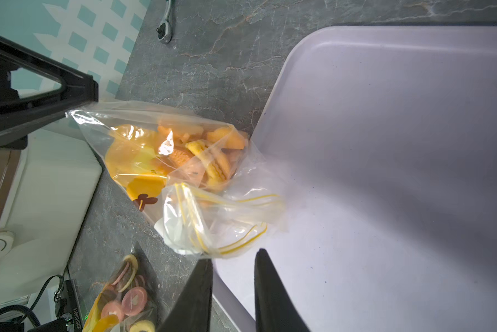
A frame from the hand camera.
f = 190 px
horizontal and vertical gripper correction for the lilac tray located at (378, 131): 12 cm right, 4 cm up.
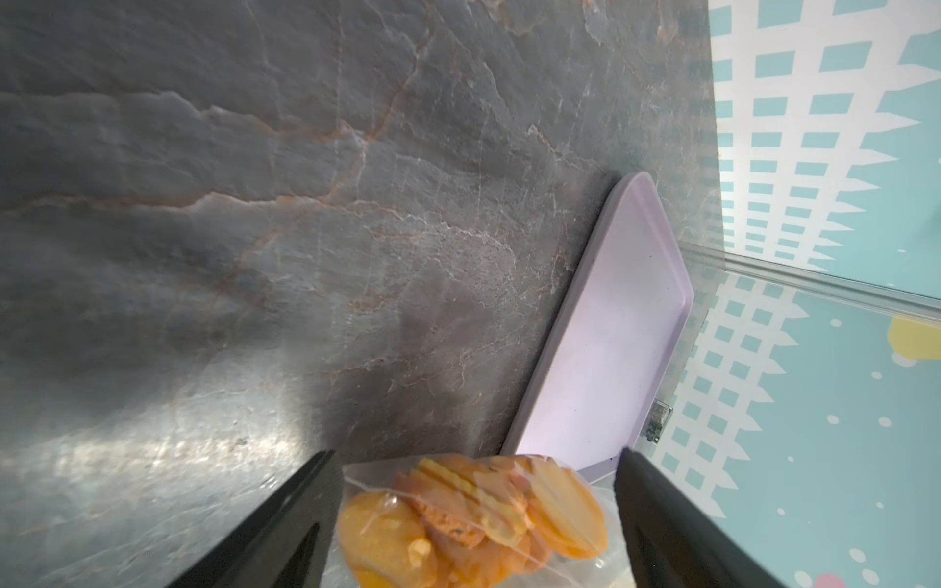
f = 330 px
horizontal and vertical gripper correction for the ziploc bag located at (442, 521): 1 cm left, 5 cm down.
